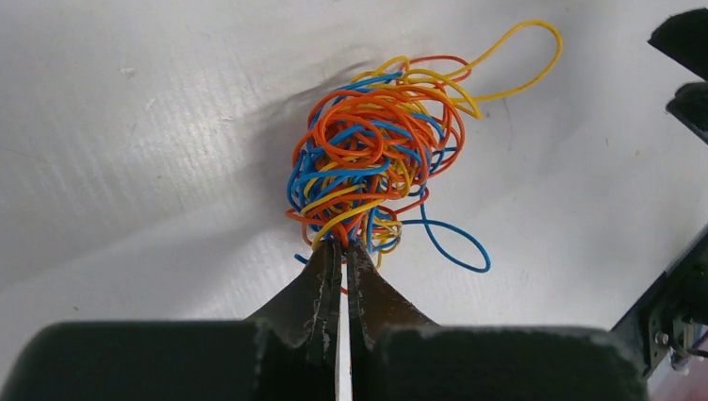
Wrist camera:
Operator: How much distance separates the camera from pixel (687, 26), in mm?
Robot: roughly 214 mm
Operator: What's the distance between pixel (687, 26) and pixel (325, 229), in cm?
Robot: roughly 22 cm
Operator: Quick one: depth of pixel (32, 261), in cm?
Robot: roughly 13 cm
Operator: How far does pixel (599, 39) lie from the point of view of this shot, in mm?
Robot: roughly 296 mm
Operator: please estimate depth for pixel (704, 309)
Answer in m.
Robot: roughly 0.43 m
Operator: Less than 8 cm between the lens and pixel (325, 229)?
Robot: no
